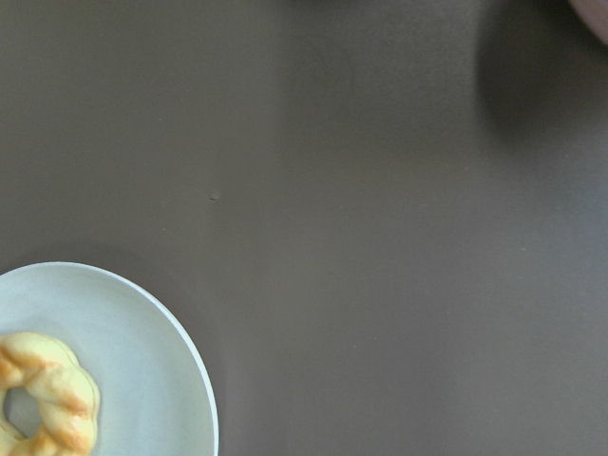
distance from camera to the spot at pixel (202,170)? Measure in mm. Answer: Roughly 283 mm.
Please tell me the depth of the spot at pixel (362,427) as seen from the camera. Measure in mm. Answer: Roughly 264 mm.
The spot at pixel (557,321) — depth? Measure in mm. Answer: Maybe 247 mm.
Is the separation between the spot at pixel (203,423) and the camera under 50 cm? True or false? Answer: true
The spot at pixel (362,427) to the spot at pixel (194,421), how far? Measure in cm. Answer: roughly 10.4 cm
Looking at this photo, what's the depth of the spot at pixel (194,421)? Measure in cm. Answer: 27.3 cm, roughly.
